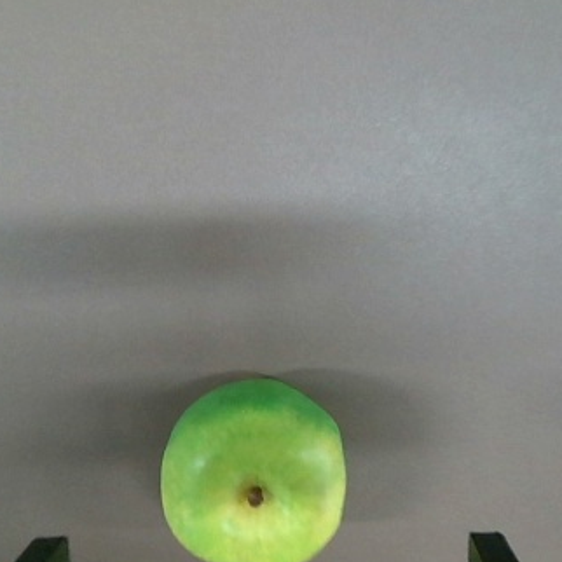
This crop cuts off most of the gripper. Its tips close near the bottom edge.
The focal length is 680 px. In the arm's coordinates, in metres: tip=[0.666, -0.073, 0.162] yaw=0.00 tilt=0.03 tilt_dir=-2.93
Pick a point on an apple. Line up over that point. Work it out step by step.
Apple: at (253, 463)
Spot straight below the gripper: (293, 413)
Error right in the image ≈ -0.015 m
Error up in the image ≈ -0.017 m
Image right, in the arm's axes = (cos(yaw), sin(yaw)) = (cos(0.00), sin(0.00)) = (1.000, 0.000)
Image up, in the arm's axes = (-sin(yaw), cos(yaw)) = (0.000, 1.000)
Move = error right * image right + error up * image up = -0.015 * (1.000, 0.000) + (-0.017) * (0.000, 1.000) = (-0.015, -0.017) m
Goal = tip + move = (0.666, -0.073) + (-0.015, -0.017) = (0.651, -0.090) m
Length of the move = sqrt((-0.015)^2 + (-0.017)^2) = 0.023 m
Lined up before moving (within 0.02 m)? 0.023 >= 0.02, so no
